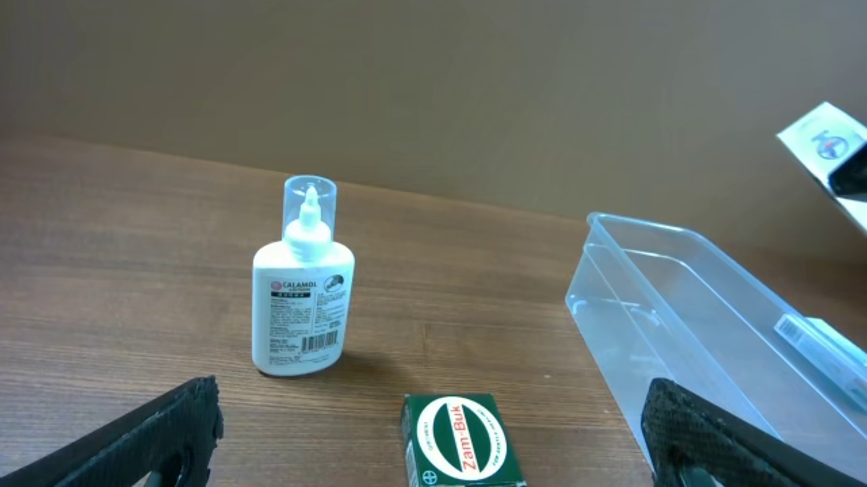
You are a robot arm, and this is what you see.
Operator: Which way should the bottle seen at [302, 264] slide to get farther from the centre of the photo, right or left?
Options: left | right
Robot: left
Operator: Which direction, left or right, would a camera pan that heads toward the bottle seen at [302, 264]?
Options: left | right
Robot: left
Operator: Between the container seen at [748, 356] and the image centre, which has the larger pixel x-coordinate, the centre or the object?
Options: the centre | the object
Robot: the object
